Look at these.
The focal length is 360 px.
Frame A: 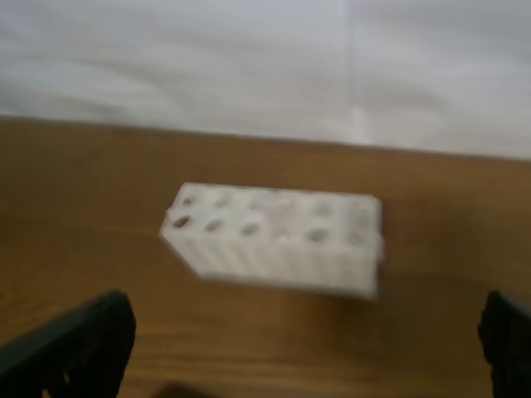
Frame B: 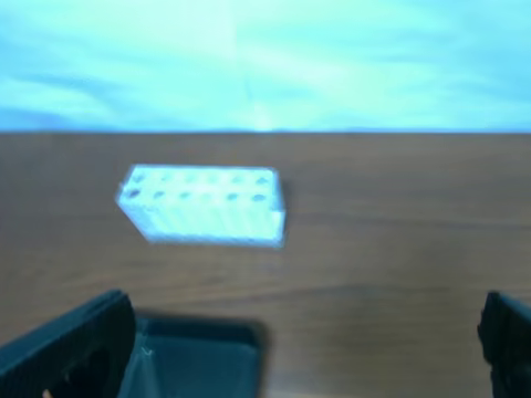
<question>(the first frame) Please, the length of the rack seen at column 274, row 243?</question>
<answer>It's about 19 centimetres long.</answer>
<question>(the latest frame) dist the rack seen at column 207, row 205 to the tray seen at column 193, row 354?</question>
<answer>Around 16 centimetres, point to point.</answer>
